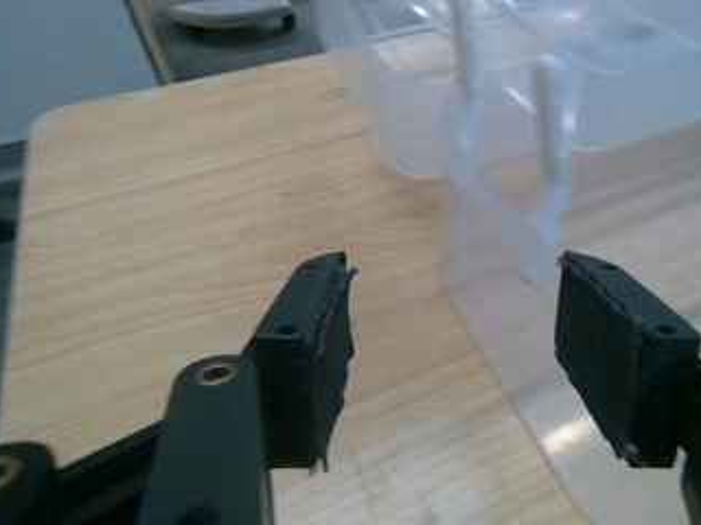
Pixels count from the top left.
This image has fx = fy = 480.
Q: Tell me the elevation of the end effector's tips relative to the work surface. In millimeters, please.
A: ~128 mm
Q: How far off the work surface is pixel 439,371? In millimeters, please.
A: ~0 mm
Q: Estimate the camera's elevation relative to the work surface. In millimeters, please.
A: ~219 mm
